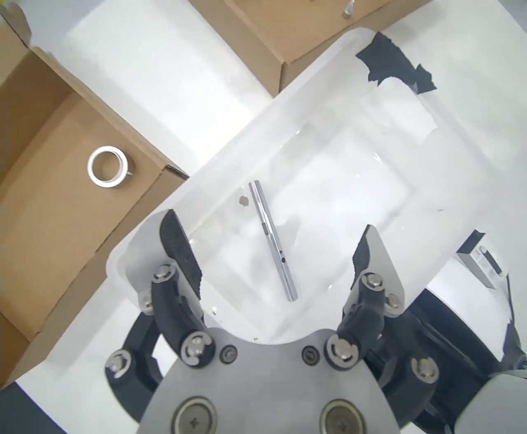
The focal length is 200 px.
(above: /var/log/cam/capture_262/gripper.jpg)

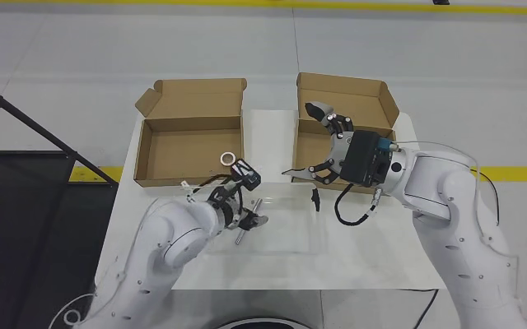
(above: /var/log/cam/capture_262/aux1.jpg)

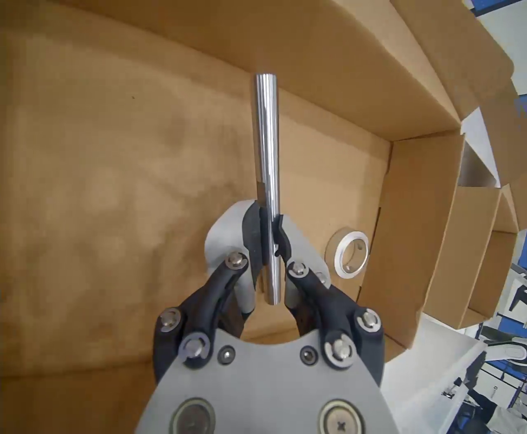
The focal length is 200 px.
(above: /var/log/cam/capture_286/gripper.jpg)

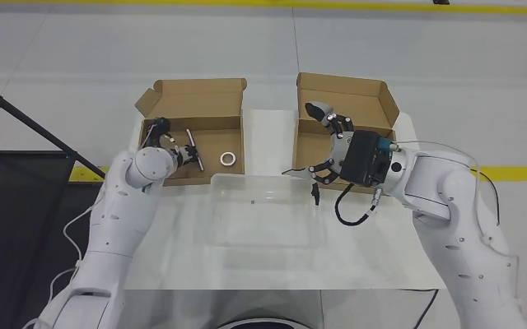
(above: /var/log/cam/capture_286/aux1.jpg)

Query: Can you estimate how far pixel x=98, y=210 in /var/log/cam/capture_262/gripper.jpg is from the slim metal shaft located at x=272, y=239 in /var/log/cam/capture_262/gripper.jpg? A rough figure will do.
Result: 23 centimeters.
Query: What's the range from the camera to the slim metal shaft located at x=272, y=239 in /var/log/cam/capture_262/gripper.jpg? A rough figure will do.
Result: 24 centimeters.
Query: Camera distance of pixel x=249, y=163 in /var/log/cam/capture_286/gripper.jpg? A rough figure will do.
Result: 15 centimeters.
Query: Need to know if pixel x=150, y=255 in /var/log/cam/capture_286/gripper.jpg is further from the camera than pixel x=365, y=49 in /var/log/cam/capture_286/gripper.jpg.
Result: Yes.
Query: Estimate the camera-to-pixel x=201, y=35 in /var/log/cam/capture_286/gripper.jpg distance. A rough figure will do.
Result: 11 centimeters.
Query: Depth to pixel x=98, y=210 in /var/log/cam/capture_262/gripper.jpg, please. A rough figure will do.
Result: 25 centimeters.
